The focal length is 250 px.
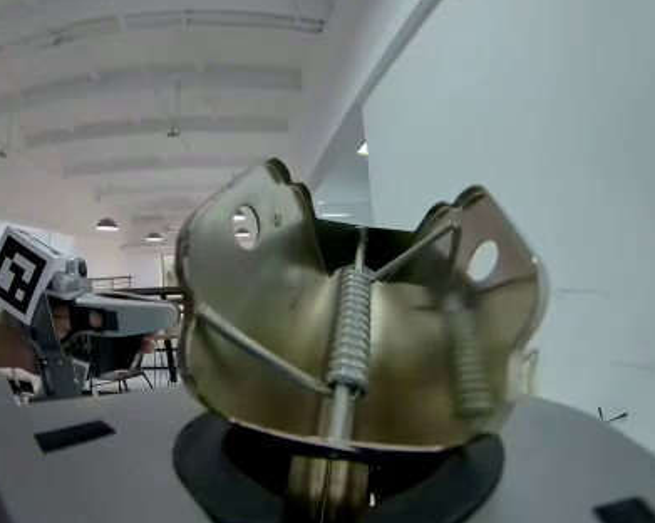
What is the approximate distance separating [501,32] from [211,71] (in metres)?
3.587

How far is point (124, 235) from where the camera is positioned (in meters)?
5.748

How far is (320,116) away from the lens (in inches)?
89.45

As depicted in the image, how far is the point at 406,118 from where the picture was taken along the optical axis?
3.318ft

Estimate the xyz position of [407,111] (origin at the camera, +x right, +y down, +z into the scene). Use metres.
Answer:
(0.365, -0.681, 0.991)

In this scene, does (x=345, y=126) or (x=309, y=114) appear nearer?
(x=345, y=126)

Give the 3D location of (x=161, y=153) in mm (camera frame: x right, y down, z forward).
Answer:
(-3508, -2149, 4475)

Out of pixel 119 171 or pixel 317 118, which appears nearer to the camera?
pixel 317 118

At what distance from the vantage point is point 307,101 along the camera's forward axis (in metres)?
2.797

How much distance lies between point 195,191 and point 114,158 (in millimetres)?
1975

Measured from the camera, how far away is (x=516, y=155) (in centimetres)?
53.4

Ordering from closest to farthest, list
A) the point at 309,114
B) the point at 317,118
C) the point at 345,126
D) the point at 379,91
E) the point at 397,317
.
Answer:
the point at 397,317 < the point at 379,91 < the point at 345,126 < the point at 317,118 < the point at 309,114

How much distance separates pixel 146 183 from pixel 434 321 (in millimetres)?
6757

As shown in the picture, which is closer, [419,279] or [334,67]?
[419,279]

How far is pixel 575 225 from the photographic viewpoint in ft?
1.354

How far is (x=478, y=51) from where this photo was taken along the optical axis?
55.7 centimetres

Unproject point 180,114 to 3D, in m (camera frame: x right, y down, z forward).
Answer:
(-2.507, -2.357, 3.464)

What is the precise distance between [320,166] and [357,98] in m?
1.308

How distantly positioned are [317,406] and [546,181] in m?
0.697

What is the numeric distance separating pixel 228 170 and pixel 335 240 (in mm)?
6079

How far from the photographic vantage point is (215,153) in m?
4.838

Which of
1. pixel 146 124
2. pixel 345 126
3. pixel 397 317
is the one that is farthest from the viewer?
pixel 146 124

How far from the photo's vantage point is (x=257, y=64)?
105.71 inches
